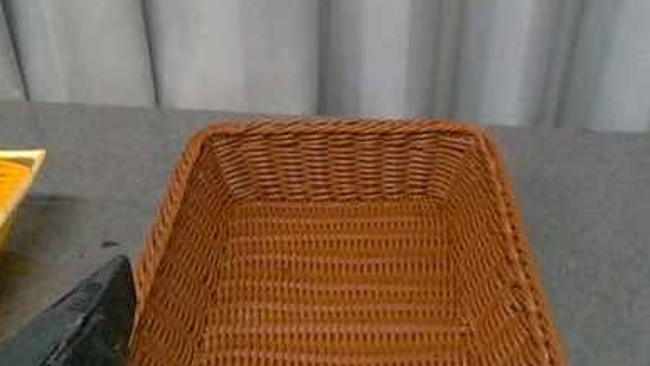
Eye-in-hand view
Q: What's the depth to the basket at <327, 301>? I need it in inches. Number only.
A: 17.9
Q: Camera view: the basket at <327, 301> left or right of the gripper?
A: left
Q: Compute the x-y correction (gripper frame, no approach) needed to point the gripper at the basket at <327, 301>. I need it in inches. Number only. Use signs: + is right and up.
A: (-0.8, -10.3)
